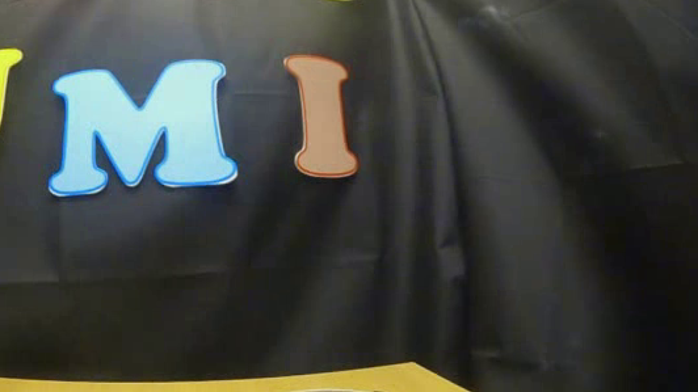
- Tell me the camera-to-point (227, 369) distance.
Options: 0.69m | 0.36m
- 0.69m
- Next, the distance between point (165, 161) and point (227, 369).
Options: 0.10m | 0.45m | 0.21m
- 0.45m
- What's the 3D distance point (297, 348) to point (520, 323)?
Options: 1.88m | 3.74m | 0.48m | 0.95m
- 0.48m
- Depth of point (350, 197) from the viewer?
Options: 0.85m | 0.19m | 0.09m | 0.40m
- 0.85m
